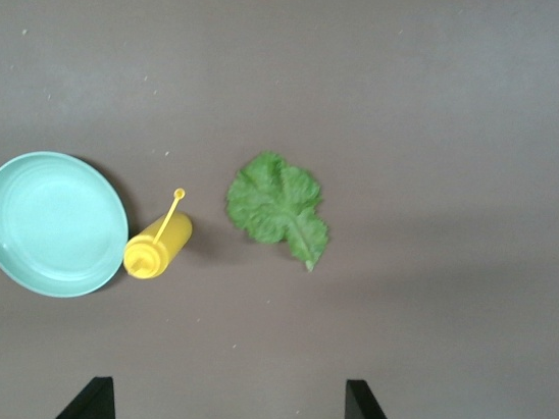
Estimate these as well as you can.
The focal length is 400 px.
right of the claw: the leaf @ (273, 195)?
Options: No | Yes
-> Yes
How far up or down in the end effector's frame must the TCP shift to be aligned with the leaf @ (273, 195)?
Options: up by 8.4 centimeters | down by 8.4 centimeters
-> up by 8.4 centimeters
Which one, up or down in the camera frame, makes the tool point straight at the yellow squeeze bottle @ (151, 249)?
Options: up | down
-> up
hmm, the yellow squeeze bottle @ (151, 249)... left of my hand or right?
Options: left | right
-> left
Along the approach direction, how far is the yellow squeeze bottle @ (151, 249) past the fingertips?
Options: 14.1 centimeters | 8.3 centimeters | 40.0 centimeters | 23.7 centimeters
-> 23.7 centimeters
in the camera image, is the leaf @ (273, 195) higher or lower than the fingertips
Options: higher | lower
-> higher
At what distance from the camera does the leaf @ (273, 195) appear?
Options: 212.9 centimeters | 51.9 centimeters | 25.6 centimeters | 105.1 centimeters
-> 51.9 centimeters
